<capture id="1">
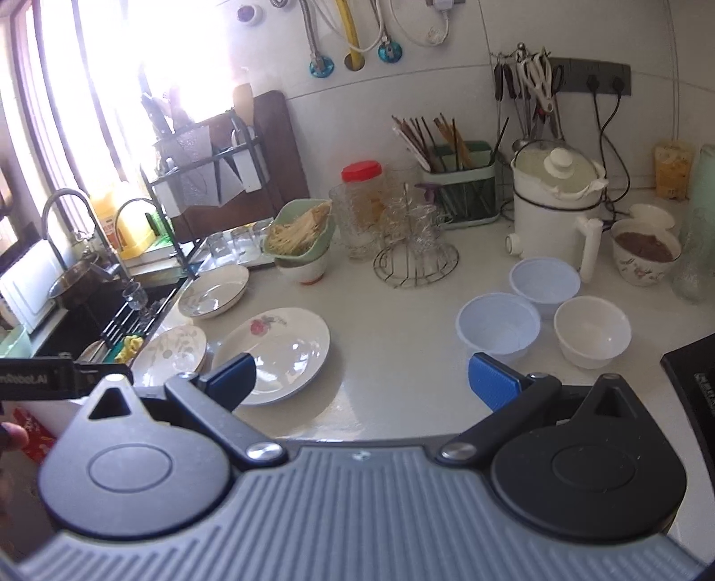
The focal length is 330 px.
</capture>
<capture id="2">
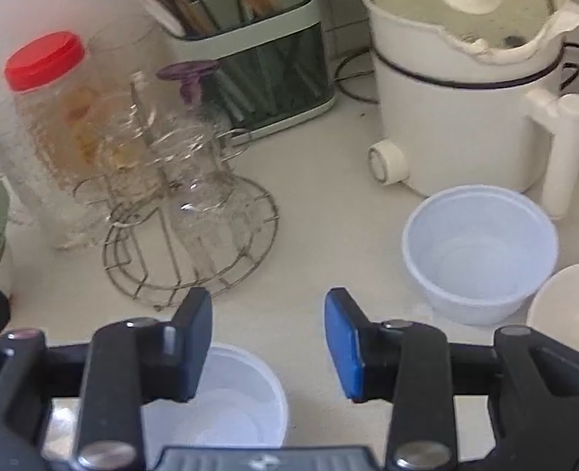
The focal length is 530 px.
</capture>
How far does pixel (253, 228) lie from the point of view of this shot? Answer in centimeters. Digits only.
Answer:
48.9
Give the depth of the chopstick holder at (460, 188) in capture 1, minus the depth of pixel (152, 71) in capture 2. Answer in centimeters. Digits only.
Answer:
18.6
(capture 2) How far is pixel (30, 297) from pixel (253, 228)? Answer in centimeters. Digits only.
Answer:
22.8
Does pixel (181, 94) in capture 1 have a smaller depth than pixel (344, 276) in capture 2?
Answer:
No.
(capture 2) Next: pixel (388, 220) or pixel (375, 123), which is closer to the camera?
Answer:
pixel (388, 220)
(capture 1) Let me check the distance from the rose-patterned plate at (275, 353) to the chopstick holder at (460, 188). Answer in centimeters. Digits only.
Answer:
49.5
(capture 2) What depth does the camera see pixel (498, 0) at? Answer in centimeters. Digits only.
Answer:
37.6
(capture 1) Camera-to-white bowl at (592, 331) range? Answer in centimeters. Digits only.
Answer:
40.1
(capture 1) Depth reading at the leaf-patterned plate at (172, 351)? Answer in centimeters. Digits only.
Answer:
56.4
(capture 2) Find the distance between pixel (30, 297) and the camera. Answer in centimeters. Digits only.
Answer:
47.3
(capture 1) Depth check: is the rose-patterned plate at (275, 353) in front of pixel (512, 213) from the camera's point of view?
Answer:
Yes.
